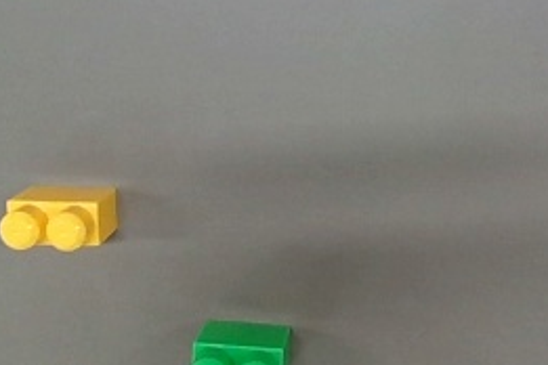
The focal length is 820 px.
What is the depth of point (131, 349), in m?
0.599
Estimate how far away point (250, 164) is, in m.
0.578
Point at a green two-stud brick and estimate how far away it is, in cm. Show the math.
Location: (244, 359)
Edges: (193, 354), (287, 362)
Span in pixels = √((287 - 193)² + (362 - 354)²) = 94 px
Real span ≈ 6.5 cm
Distance from the camera = focal length × real span / span in pixels = 820 × 6.5 / 94 = 56.7 cm
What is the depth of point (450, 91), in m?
0.568
